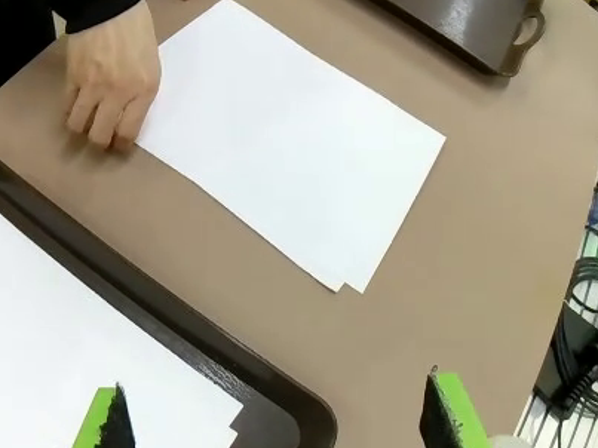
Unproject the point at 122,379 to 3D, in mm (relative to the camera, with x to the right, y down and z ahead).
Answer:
(-136, 120, 387)

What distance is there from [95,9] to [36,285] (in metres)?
0.234

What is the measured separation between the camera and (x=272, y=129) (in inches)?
20.48

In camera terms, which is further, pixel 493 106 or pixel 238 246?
pixel 493 106

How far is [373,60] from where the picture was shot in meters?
0.597

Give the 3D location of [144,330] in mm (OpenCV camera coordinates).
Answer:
(-122, 84, 407)

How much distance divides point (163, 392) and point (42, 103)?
298mm

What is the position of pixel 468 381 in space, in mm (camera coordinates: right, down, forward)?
(160, 145, 468)

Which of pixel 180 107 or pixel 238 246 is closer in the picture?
pixel 238 246

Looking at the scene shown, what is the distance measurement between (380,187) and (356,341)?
6.22 inches

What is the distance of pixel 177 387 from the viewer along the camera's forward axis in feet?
1.299

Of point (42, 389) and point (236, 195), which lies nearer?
point (42, 389)

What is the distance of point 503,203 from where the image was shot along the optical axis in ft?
1.853

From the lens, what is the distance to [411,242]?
0.510m

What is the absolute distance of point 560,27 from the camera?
75.3 centimetres

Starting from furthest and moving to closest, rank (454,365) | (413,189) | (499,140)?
(499,140) > (413,189) > (454,365)

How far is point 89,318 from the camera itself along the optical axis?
1.308 feet

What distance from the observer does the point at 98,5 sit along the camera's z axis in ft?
1.298

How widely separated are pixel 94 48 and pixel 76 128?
73mm

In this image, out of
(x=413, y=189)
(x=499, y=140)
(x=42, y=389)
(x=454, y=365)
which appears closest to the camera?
(x=42, y=389)

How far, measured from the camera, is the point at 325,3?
61.9cm

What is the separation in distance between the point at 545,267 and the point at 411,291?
177mm

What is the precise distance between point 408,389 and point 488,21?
1.692 feet
